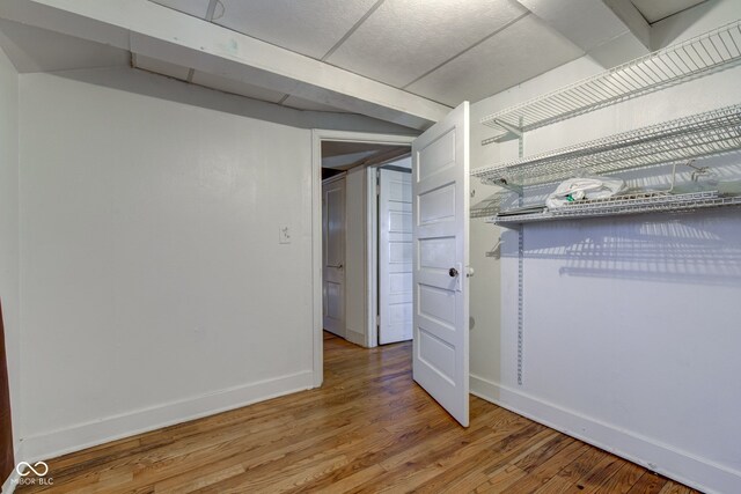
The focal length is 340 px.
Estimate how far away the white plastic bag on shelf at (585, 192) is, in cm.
161.7
